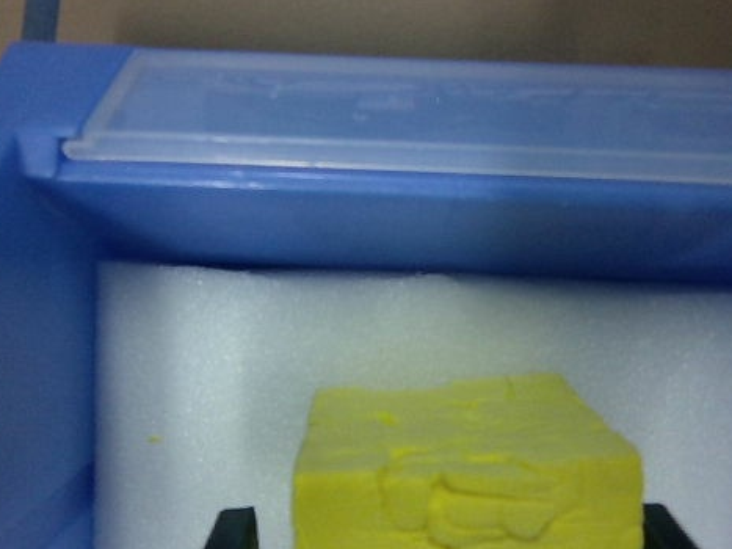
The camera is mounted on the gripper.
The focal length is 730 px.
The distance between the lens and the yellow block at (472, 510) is 123 mm.
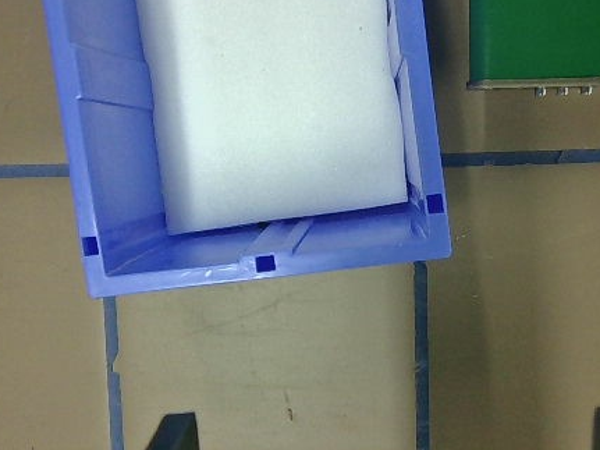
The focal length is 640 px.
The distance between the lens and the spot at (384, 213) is 444 mm.
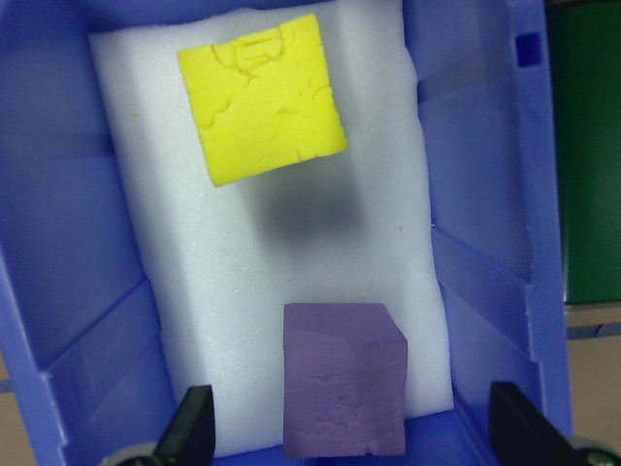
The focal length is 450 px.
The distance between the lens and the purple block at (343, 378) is 220 mm.
